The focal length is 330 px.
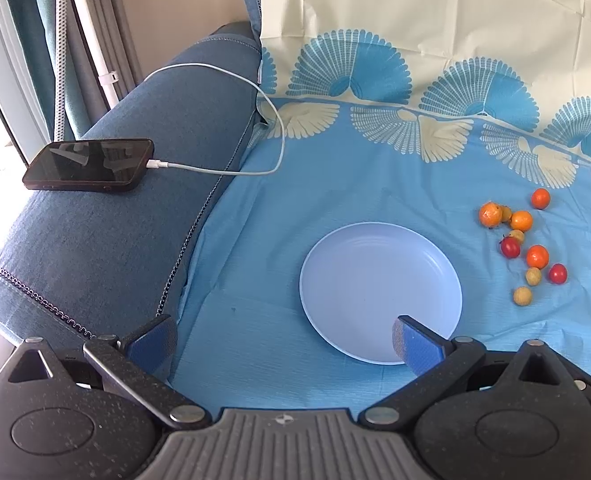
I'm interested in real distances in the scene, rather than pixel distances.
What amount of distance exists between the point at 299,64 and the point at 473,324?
0.547 m

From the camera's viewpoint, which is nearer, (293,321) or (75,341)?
(75,341)

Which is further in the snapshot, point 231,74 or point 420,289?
point 231,74

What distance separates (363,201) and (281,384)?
0.284 meters

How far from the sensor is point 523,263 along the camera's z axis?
39.7 cm

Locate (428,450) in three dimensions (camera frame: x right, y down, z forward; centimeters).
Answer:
(2.4, 3.8, 4.8)

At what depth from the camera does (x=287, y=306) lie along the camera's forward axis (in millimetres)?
372

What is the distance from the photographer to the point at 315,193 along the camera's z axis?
490mm

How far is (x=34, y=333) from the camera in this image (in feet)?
0.642

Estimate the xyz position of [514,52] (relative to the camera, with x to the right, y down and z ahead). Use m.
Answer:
(0.449, -0.380, 0.481)

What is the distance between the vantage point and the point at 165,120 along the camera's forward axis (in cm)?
37.9

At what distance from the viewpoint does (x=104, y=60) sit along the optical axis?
59.0 centimetres

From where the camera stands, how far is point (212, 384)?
313 millimetres

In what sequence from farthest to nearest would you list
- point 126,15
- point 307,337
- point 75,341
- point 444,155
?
point 126,15
point 444,155
point 307,337
point 75,341

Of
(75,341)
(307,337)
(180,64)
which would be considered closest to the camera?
(75,341)

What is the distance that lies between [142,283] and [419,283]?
313 mm

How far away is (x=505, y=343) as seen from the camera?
31.0 centimetres

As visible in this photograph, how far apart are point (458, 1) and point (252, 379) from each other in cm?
71.3

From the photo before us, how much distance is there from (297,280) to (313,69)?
0.434 meters

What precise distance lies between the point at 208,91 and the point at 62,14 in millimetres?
407

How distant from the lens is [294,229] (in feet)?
1.469

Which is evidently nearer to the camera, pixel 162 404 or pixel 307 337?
pixel 162 404

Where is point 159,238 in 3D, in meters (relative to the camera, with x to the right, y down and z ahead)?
(-0.143, -0.002, 0.329)
